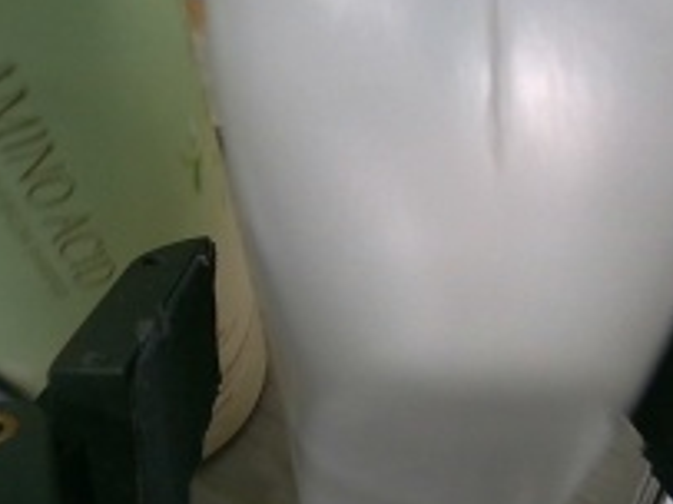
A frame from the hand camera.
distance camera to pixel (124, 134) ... 12.8 centimeters.
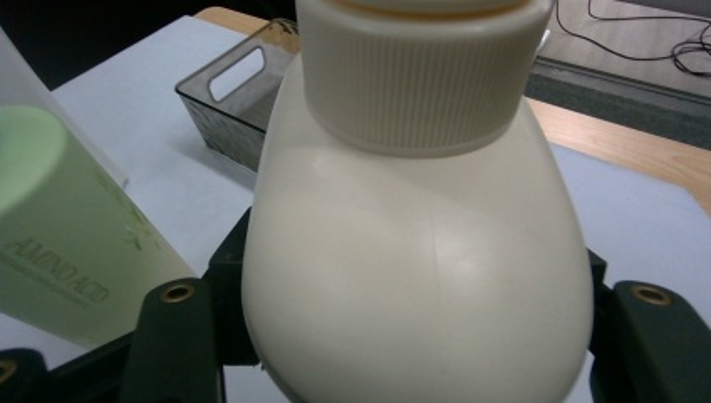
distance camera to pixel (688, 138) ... 124.2 centimeters.
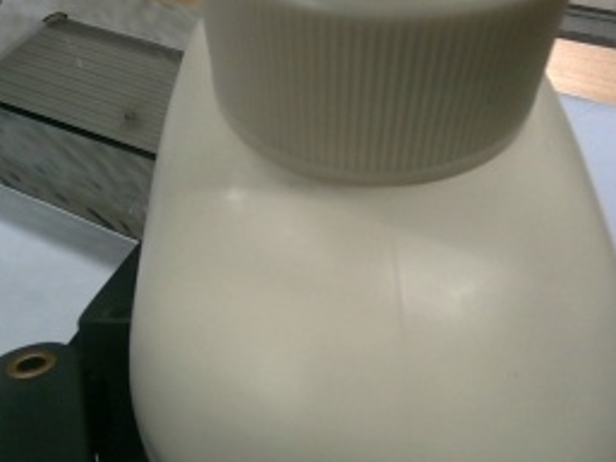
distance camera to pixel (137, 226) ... 25.3 centimeters.
